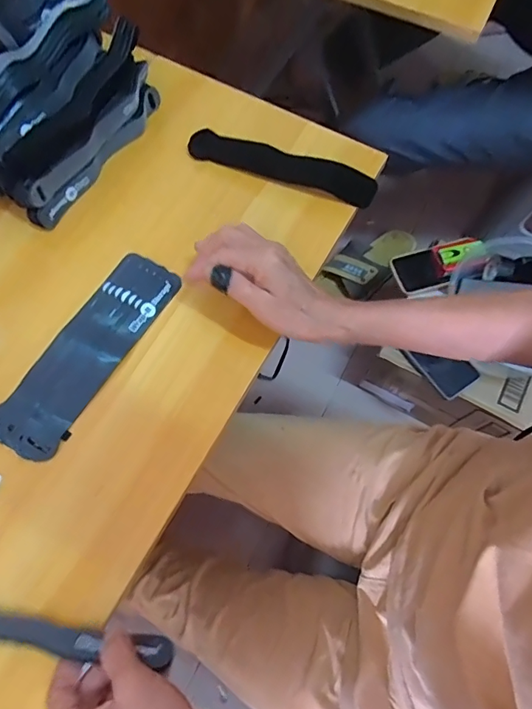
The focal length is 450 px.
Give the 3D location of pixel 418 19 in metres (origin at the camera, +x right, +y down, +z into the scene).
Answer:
(0.194, -0.427, 0.589)

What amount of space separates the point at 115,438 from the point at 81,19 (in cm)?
41.4

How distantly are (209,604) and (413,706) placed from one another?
222mm

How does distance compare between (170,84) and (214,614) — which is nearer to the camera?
(214,614)

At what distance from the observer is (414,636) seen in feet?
1.14

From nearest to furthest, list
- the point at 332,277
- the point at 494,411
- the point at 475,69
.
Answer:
the point at 494,411, the point at 332,277, the point at 475,69

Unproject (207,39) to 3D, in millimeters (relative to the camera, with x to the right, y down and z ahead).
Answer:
(-147, -790, 1158)

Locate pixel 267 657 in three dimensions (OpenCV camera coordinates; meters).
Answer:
(0.001, 0.303, 0.440)

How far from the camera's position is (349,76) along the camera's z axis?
1.22 metres

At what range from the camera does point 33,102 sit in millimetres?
439

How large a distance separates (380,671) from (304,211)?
447 millimetres

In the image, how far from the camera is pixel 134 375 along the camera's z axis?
0.40 metres

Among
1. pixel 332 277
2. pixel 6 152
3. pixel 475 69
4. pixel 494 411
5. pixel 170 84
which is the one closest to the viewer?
pixel 6 152

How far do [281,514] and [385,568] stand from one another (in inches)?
5.22

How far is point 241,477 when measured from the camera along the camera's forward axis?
517 mm

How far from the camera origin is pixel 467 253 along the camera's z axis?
0.78 metres

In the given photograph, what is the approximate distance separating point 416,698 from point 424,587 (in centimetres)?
8.6

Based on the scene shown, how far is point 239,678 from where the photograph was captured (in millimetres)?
448

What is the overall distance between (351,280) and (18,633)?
0.82 metres

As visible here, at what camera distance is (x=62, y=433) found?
0.37m

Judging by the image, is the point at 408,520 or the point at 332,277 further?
the point at 332,277

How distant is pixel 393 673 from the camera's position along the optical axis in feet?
1.22
